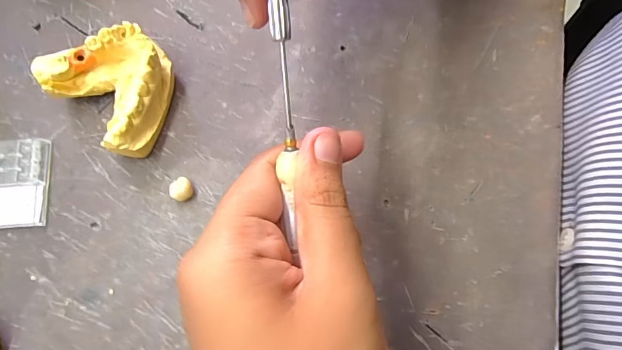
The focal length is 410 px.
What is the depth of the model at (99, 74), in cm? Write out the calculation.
Edges: (39, 55), (146, 157)
Actual size: about 7.3 cm
Apparent size = sqrt((146 - 39)^2 + (157 - 55)^2) = 148 px
Depth = focal length * actual size / apparent size = 410 * 7.3 / 148 = 20.2 cm
